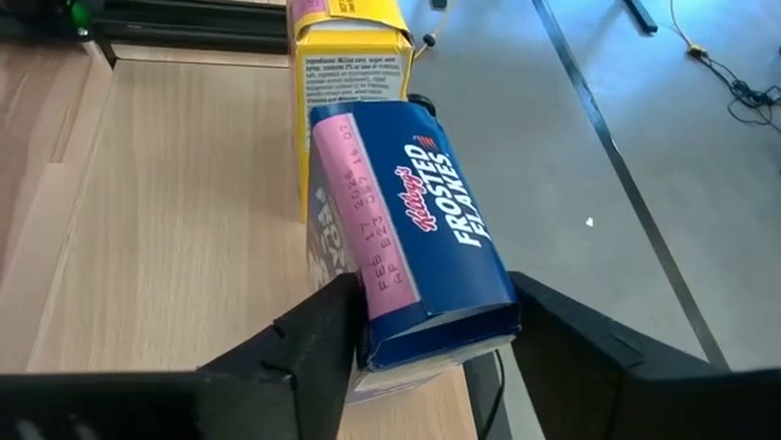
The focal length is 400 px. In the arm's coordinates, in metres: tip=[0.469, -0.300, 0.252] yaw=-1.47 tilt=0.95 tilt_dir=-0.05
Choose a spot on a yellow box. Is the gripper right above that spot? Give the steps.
Yellow box: at (354, 48)
Going straight down, the gripper lands at: (436, 287)
Gap right in the picture ≈ -0.029 m
Gap up in the picture ≈ 0.075 m
Picture right, in the arm's axes = (cos(yaw), sin(yaw)) = (cos(-1.47), sin(-1.47)) = (0.101, -0.995)
Picture up, in the arm's axes = (-sin(yaw), cos(yaw)) = (0.995, 0.101)
Move = gap right * picture right + gap up * picture up = -0.029 * (0.101, -0.995) + 0.075 * (0.995, 0.101) = (0.072, 0.036) m
New position = tip + move = (0.469, -0.300) + (0.072, 0.036) = (0.541, -0.264) m
Length of the move = sqrt(0.072^2 + 0.036^2) = 0.080 m
Lined up (within 0.02 m)? 0.080 >= 0.02, so no
